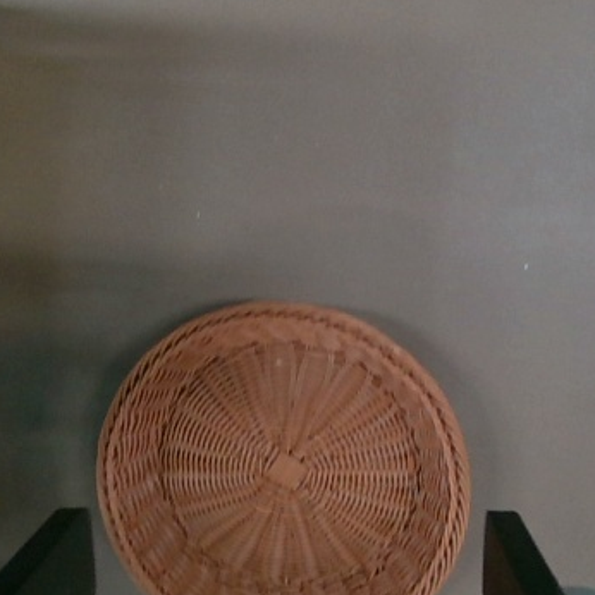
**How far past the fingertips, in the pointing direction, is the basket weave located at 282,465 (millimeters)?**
374 mm.

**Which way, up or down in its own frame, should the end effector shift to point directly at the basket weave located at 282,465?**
Down.

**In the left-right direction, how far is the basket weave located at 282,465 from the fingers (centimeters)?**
3.6 cm left.

